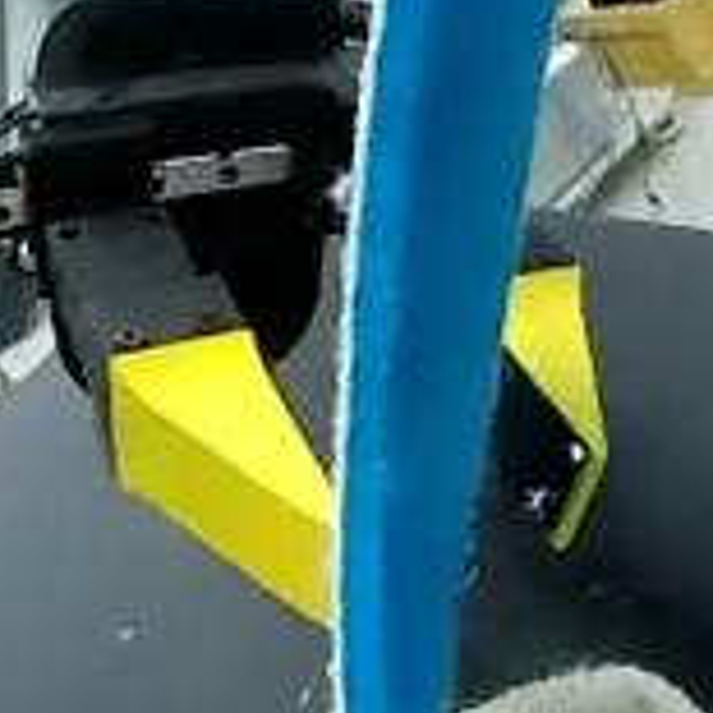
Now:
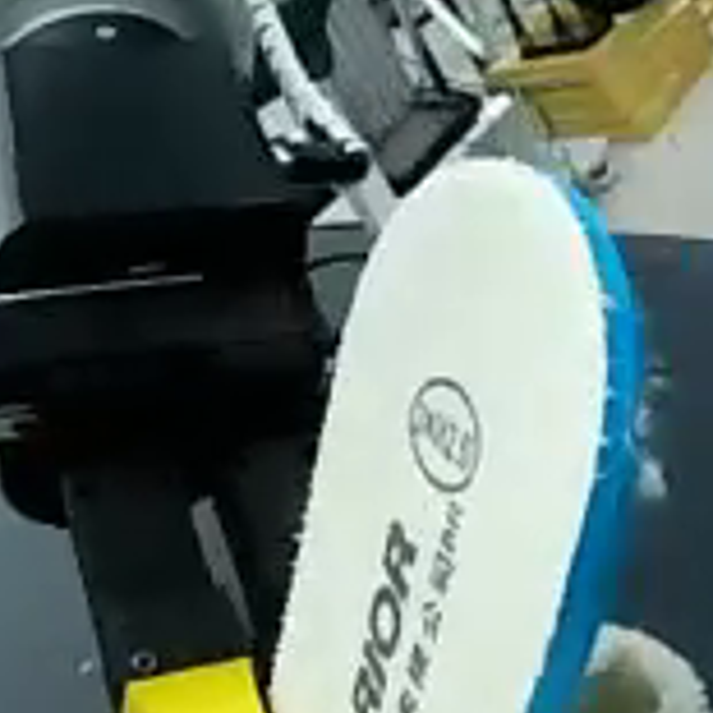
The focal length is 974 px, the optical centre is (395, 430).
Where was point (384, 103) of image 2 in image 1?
hidden
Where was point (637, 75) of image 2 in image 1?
[706, 28]
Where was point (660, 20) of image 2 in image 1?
out of view
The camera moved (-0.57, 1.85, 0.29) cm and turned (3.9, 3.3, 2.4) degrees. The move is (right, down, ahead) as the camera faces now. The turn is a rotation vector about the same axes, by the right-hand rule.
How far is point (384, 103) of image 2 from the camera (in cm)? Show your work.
Match in image 1: hidden, so can't triangulate
Depth by eye ≈ 190.2 cm
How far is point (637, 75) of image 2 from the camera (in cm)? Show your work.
Match in image 1: (706, 28)
Lens distortion: too large to triangulate
Depth by eye ≈ 209.2 cm
